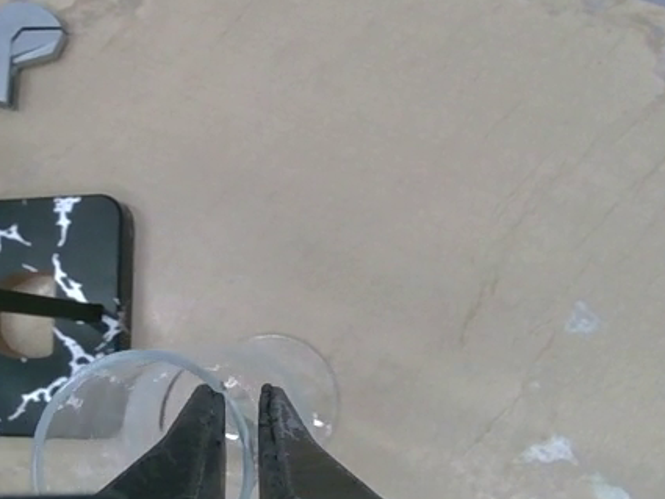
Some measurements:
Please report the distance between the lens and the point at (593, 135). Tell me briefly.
Looks like 392 millimetres.
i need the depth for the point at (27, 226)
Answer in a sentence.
Its depth is about 384 millimetres.
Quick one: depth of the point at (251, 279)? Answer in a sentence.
The depth is 389 millimetres.
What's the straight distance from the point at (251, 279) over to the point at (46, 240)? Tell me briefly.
Approximately 122 millimetres.
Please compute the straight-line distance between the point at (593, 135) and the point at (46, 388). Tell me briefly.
About 335 millimetres.
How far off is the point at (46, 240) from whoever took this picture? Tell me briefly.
About 382 millimetres.
